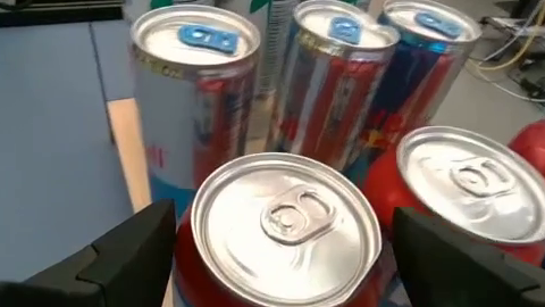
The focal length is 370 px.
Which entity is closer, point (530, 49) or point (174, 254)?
point (174, 254)

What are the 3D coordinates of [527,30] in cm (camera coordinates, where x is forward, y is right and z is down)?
(262.4, 175.8, -85.2)

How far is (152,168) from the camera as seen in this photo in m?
0.187

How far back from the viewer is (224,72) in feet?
0.478

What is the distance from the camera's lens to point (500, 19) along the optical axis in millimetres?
2833

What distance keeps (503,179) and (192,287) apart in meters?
0.114

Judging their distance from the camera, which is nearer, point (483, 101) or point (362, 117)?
point (362, 117)

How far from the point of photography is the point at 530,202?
0.424 feet

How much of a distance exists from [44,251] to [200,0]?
8.10 inches

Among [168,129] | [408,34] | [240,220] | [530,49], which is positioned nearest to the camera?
[240,220]

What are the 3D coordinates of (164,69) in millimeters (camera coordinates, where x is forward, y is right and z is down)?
(142, -43, -33)

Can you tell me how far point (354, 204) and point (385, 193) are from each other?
3.1cm

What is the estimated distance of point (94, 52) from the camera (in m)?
0.441

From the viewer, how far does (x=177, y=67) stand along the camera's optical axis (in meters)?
0.141

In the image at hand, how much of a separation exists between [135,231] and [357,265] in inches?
2.09

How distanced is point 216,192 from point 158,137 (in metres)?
0.081

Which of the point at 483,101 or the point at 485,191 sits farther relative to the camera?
the point at 483,101

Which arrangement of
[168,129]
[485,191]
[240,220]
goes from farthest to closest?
[168,129]
[485,191]
[240,220]

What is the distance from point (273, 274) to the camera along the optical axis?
0.085 metres

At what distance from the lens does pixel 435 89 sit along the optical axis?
20.3 cm

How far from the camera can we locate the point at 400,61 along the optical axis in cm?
19.2

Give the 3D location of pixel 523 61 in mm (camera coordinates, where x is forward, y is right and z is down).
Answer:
(2588, 1713, -624)

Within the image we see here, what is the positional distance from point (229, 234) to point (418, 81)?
5.89 inches
